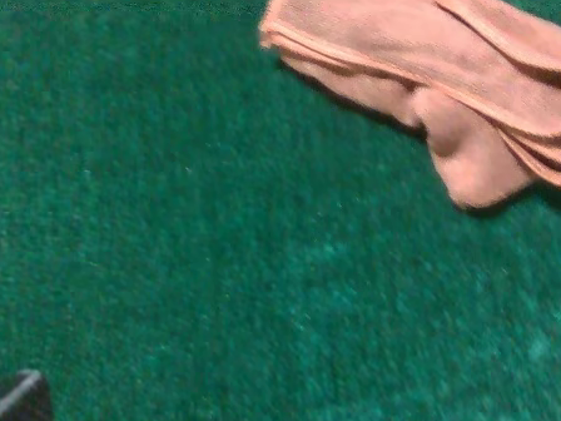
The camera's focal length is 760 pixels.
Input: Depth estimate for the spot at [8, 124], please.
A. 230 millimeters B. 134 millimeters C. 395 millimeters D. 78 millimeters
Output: C
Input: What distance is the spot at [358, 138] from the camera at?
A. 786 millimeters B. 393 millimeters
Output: B
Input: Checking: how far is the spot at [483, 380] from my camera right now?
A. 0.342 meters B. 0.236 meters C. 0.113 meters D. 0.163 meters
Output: A
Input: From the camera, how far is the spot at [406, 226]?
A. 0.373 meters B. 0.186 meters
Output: A
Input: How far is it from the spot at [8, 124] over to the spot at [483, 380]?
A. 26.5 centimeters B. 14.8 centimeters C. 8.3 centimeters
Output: A
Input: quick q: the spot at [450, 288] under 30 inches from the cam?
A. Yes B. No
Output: A
